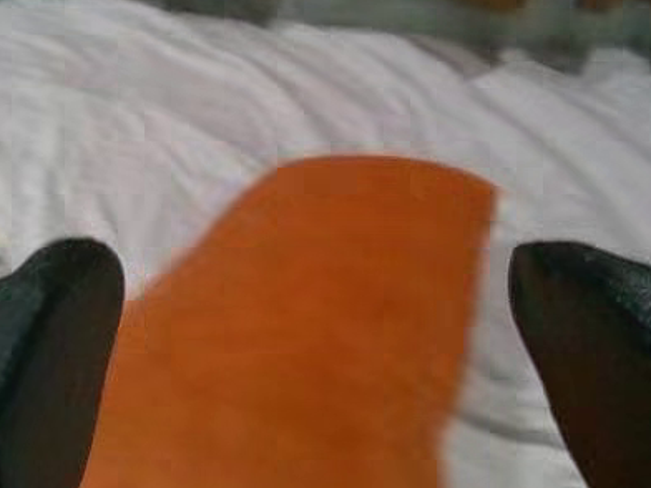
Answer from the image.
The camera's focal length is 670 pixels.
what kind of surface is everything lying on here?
wrinkled white fabric
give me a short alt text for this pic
gripper over orange piece on white fabric
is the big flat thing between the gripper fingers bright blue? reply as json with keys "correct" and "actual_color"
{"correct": false, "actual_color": "orange"}
which is deeper the point at [600, 219] or the orange cloth at [301, 336]
The point at [600, 219].
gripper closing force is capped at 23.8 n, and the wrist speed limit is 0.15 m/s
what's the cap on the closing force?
23.8 n
